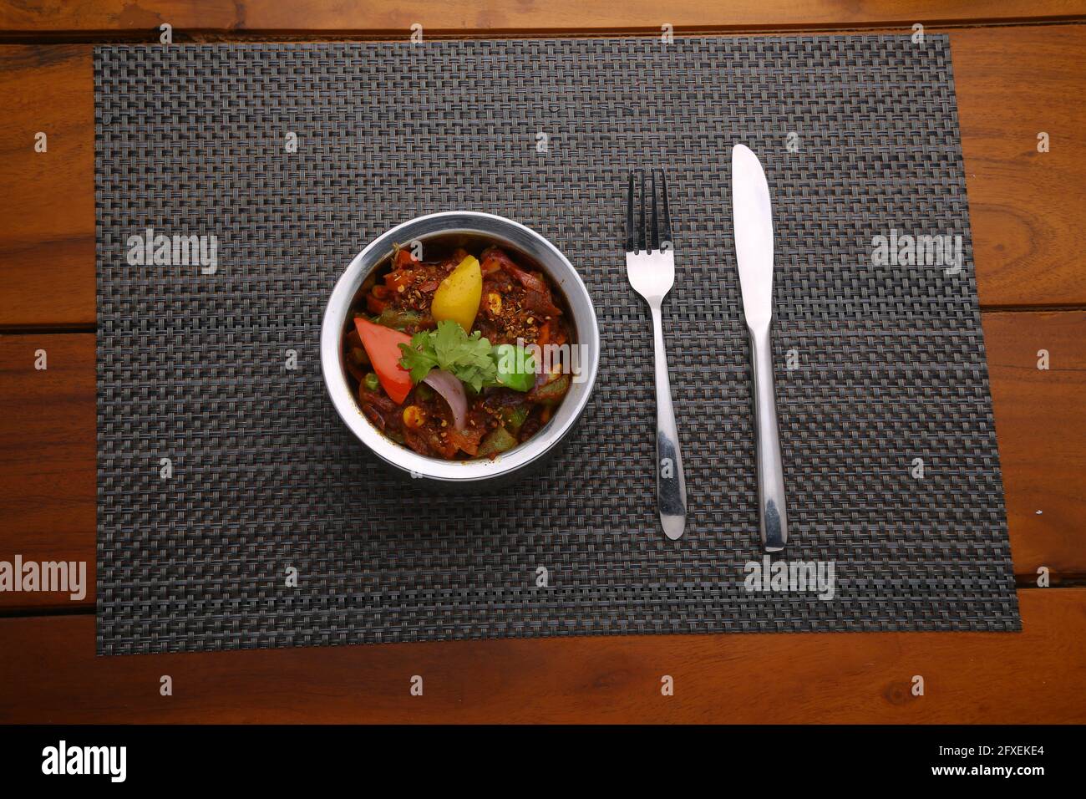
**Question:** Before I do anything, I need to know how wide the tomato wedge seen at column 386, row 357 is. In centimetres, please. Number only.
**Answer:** 2.0

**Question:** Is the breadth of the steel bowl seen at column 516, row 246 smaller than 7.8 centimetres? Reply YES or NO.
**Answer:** NO

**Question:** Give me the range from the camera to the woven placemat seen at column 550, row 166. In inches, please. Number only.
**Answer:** 21.3

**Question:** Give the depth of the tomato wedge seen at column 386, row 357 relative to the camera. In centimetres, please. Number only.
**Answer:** 46.9

